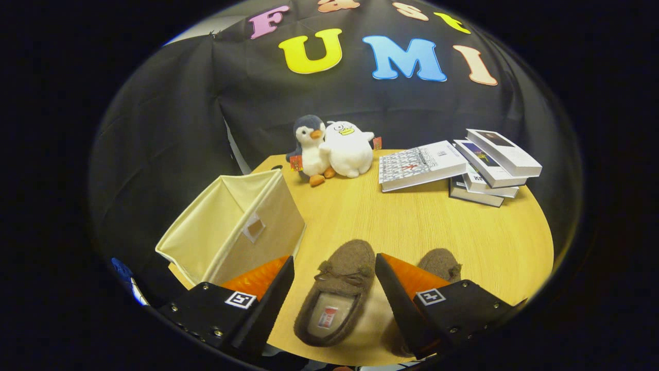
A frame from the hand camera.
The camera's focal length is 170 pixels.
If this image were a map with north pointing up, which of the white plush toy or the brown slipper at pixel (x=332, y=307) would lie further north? The white plush toy
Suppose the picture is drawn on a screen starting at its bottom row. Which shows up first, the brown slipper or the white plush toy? The brown slipper
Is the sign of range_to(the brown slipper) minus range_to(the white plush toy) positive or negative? Negative
